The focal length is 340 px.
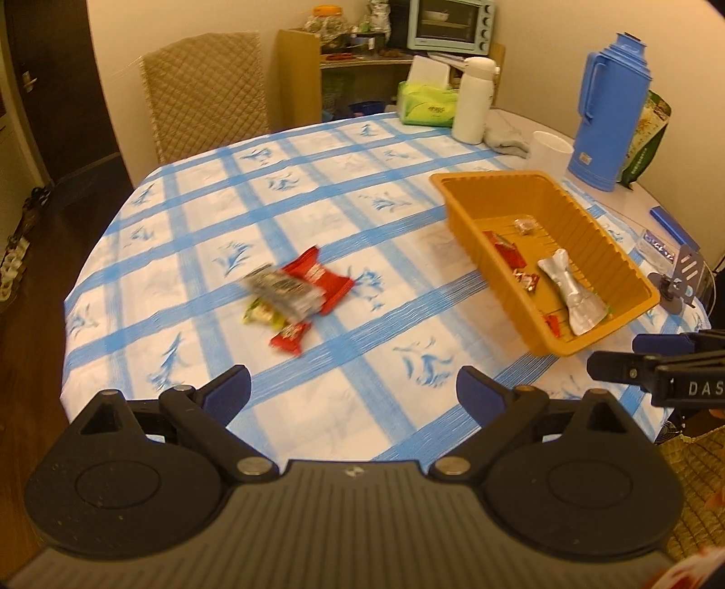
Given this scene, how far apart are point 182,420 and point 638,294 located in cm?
46.1

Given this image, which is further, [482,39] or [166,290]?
[482,39]

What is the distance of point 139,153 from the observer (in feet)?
3.720

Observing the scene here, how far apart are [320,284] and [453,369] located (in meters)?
0.156

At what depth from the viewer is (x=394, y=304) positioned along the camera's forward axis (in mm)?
352

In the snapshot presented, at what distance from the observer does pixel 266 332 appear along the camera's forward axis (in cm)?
32.6

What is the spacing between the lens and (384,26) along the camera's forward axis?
3.524 ft

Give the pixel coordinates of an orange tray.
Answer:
(462,206)

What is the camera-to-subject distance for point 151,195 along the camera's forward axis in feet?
1.605

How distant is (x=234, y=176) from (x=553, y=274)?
501 mm

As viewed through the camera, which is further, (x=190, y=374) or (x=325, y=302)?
(x=325, y=302)

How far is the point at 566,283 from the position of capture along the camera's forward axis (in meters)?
0.351

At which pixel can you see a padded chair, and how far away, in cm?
(204,91), 95.0 cm

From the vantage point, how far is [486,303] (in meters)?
0.356

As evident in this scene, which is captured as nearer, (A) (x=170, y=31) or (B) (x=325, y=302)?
(B) (x=325, y=302)

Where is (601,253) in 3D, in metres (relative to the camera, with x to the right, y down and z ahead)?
(0.329, -0.044, 0.359)

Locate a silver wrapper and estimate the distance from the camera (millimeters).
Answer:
[572, 290], 342 millimeters

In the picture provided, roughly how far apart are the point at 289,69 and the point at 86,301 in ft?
3.781

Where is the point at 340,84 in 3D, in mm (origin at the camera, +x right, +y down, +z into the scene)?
(-62, -923, 1343)

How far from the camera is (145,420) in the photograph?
0.080m
